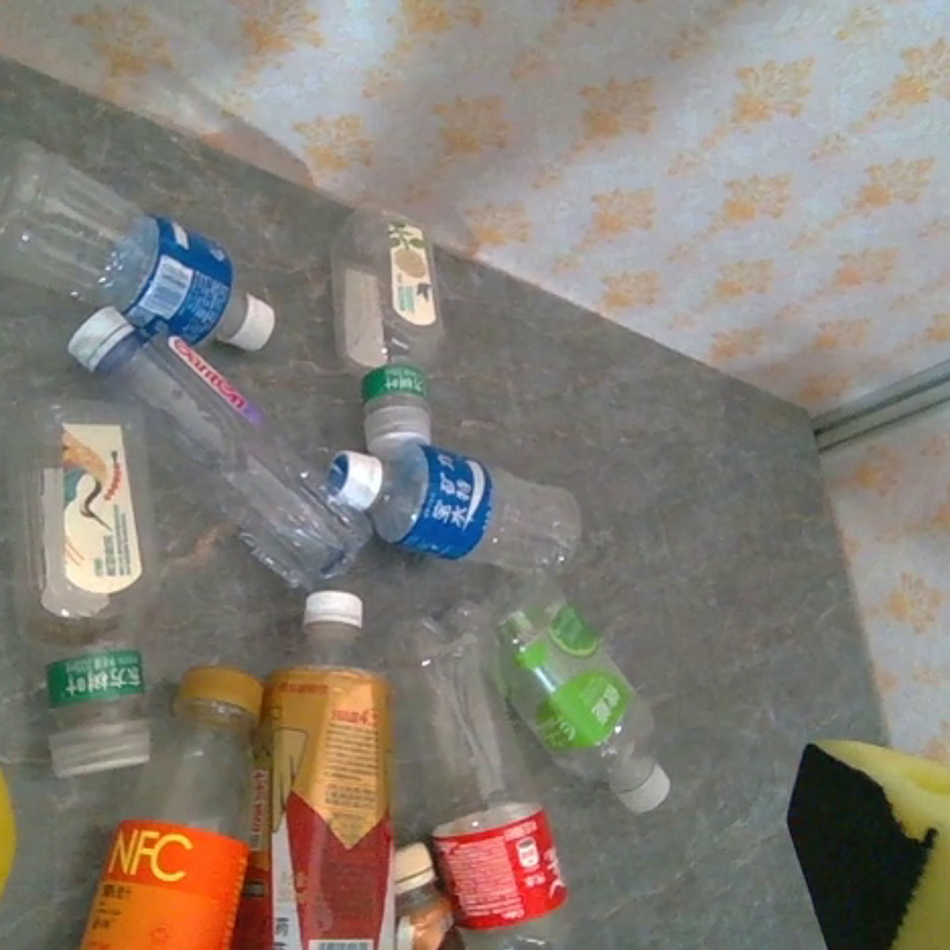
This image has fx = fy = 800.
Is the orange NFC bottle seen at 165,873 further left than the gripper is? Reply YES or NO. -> YES.
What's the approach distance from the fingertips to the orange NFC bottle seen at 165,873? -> ~145 millimetres.
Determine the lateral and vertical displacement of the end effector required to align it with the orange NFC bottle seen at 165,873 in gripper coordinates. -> 91 millimetres left and 200 millimetres down.
